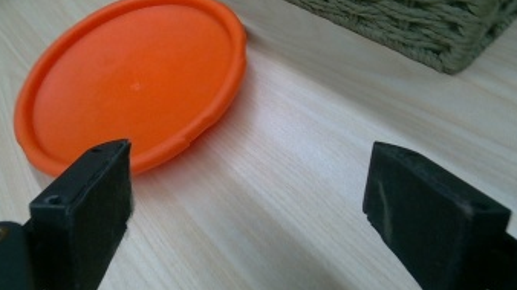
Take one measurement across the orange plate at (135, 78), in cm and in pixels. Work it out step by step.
Actual size ≈ 14.7 cm
Edges: (27, 155), (235, 17)
Size in pixels = sqrt((235 - 27)^2 + (155 - 17)^2) = 250 px
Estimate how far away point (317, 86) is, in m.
0.184
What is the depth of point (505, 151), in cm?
14.0
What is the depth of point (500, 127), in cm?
14.6
